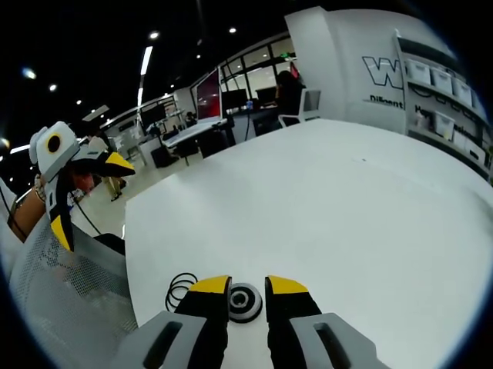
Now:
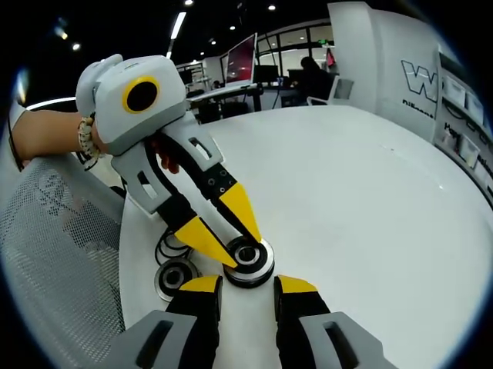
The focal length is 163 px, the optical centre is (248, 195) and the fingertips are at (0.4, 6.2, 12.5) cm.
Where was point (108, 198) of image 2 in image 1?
[110, 256]
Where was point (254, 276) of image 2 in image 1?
[247, 314]
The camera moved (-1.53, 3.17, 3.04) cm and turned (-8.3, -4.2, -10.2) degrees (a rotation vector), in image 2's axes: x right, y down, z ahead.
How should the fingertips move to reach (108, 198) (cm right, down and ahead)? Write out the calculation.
In image 1: (110, 256)
Lens distortion: too large to triangulate
Estimated depth ≈ 20.7 cm
Right of the camera ≈ -24.3 cm
Down from the camera ≈ 0.5 cm
Offset = (right, down, depth) − fingertips = (-24.3, 0.5, 20.7) − (0.4, 6.2, 12.5) = (-24.7, -5.7, 8.2) cm
Between the fingers? no
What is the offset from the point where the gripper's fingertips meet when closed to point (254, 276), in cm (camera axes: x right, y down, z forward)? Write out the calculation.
In image 1: (247, 314)
Lens distortion: too large to triangulate
Estimated depth ≈ 11.1 cm
Right of the camera ≈ 0.4 cm
Down from the camera ≈ 6.0 cm
Offset = (right, down, depth) − fingertips = (0.4, 6.0, 11.1) − (0.4, 6.2, 12.5) = (0.0, -0.2, -1.4) cm
Between the fingers? yes
